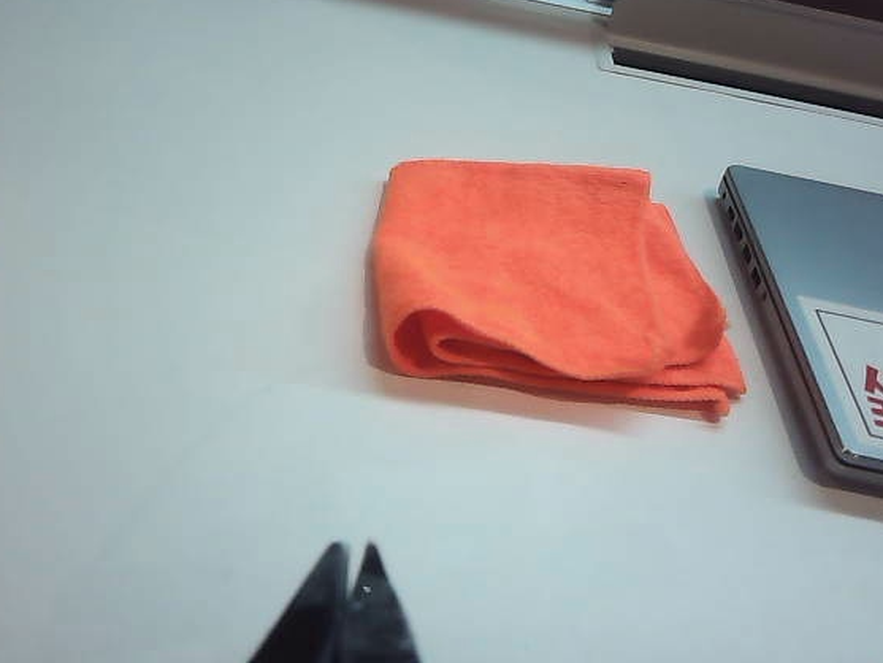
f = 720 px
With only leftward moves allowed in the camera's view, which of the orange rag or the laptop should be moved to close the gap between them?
the laptop
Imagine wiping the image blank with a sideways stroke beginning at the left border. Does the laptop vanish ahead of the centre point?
no
